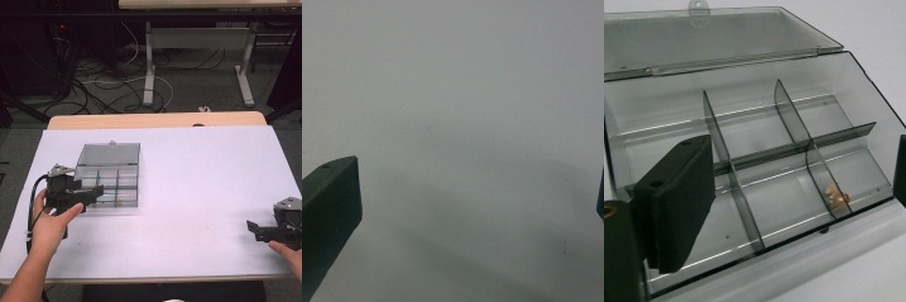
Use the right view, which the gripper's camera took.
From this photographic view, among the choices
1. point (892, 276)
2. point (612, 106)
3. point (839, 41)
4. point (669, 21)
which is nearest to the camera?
point (892, 276)

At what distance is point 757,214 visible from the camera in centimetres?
18.4

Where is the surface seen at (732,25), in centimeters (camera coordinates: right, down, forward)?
(-2.1, -12.4, 27.7)

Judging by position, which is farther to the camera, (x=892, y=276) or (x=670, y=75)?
(x=670, y=75)

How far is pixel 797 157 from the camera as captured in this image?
21.0 cm

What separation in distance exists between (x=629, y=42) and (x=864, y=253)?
246 mm

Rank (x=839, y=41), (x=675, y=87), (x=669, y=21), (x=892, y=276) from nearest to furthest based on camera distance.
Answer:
(x=892, y=276), (x=675, y=87), (x=669, y=21), (x=839, y=41)

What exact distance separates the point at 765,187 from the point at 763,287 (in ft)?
0.210

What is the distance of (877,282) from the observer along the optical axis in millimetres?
170

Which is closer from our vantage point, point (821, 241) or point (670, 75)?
point (821, 241)

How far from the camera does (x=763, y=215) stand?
184 millimetres

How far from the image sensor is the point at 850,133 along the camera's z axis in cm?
21.5

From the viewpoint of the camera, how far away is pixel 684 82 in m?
0.211

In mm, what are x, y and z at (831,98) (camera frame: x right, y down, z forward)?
(71, -49, 249)

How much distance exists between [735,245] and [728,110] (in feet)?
0.345

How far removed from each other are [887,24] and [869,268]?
0.307 metres

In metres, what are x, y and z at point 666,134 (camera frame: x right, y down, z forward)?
(-0.062, -0.011, 0.206)

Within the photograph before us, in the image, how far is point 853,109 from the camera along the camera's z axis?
9.13 inches

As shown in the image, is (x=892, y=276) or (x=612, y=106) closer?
(x=892, y=276)

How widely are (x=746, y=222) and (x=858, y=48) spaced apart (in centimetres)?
23.9

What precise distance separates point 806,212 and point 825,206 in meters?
0.015

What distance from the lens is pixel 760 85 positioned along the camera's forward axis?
9.61 inches

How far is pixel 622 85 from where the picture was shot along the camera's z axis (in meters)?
0.186
